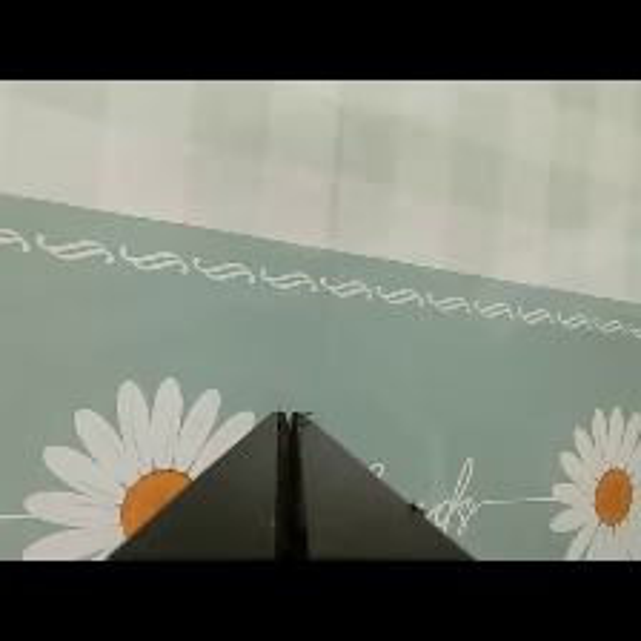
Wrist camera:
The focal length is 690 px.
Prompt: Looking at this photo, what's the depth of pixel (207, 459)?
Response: roughly 32.1 cm

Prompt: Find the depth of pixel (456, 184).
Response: roughly 39.4 cm

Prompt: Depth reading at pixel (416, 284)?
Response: roughly 38.1 cm

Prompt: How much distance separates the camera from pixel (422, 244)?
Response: roughly 38.3 cm

